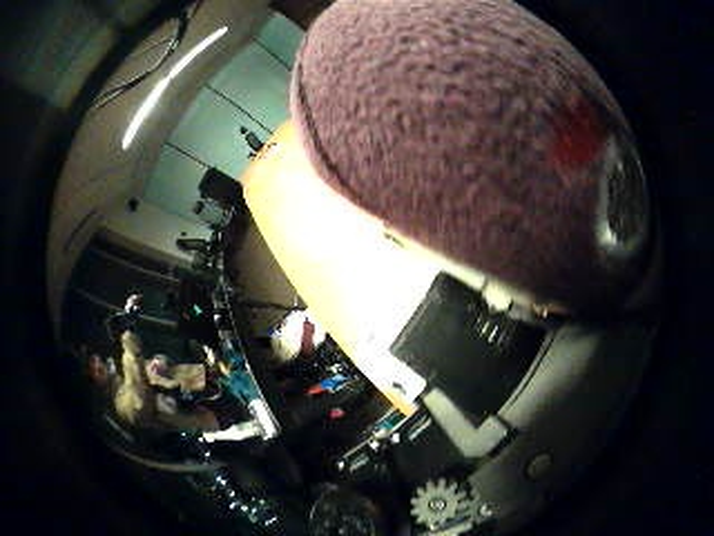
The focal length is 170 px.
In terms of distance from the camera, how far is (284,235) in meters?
0.853

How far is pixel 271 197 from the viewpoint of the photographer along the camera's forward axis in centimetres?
112.5

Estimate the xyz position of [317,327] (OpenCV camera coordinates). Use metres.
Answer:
(-0.259, 0.450, 1.132)

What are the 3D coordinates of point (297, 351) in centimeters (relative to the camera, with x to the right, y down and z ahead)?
(-40.4, 62.9, 108.0)

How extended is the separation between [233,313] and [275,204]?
74.1 cm

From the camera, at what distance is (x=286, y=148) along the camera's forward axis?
1.364m

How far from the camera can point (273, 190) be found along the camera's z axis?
1.149 meters

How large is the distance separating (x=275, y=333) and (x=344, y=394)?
80.2 cm

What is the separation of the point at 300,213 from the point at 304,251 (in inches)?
9.70

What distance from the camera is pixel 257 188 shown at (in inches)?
55.35

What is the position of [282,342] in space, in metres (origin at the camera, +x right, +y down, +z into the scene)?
(-0.563, 0.616, 1.172)

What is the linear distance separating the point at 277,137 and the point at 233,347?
2470 mm

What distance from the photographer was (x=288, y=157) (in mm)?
1234

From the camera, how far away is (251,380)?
564 mm

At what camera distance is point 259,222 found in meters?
1.102

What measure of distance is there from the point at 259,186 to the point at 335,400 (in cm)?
177.4

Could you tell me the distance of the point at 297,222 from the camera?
81.8 cm
